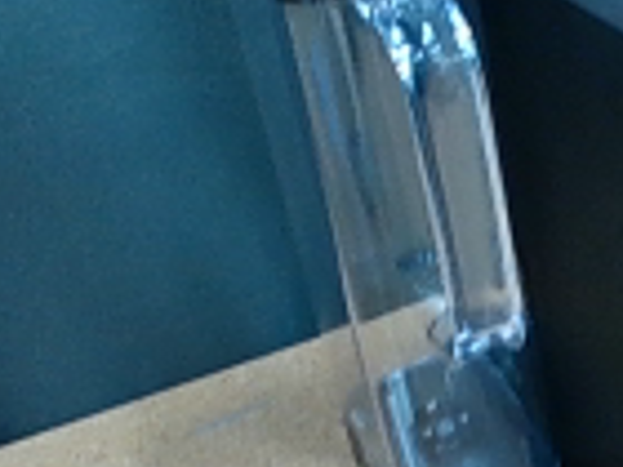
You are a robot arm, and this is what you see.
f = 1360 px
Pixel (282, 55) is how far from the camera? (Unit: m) Approximately 0.489 m
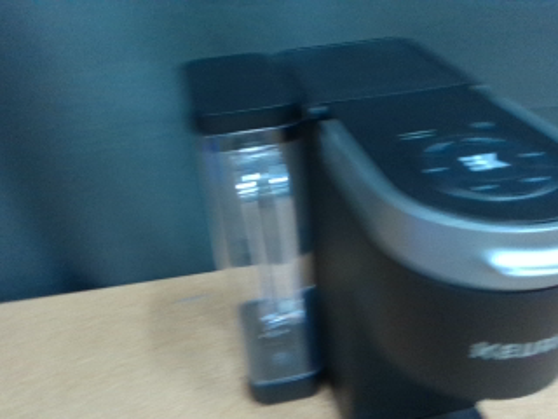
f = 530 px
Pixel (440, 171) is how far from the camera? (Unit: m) Approximately 0.267 m
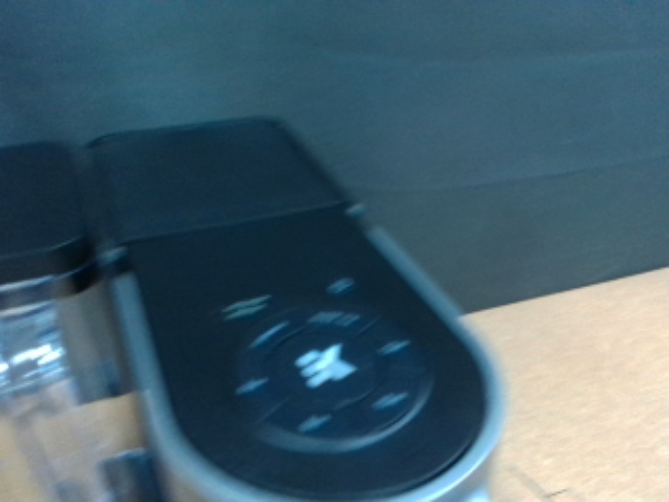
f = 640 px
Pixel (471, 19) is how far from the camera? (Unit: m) Approximately 0.492 m
